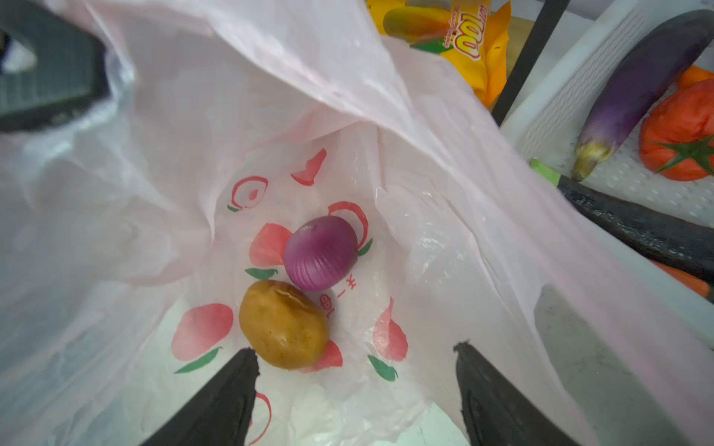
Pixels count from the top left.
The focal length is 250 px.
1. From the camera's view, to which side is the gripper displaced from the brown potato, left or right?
Right.
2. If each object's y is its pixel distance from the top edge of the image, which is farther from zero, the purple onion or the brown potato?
The brown potato.
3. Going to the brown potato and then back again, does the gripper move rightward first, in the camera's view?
No.
